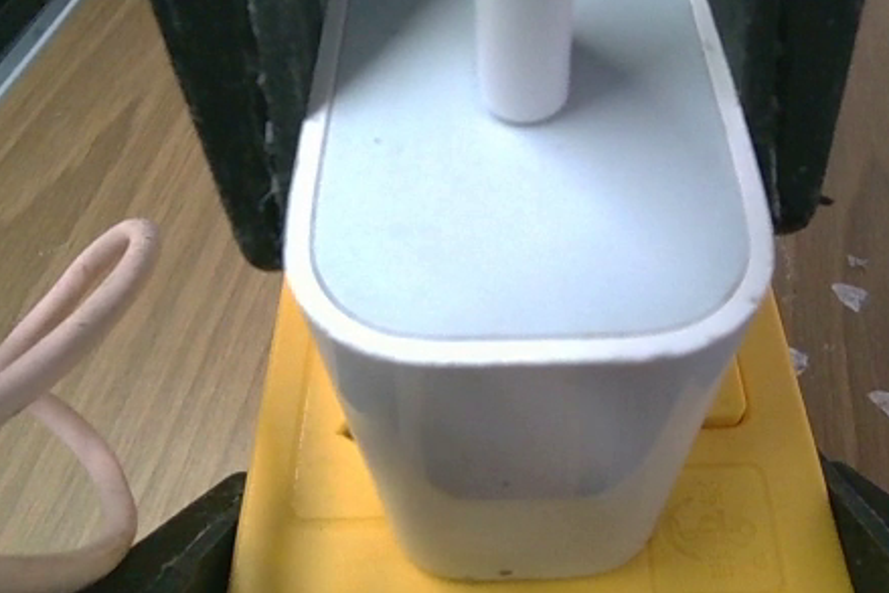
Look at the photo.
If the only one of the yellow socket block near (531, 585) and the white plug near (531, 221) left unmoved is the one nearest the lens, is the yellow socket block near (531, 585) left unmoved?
no
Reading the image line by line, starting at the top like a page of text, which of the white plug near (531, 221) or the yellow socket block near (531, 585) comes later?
the yellow socket block
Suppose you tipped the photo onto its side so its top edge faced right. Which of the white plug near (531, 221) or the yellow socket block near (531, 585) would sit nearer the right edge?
the white plug
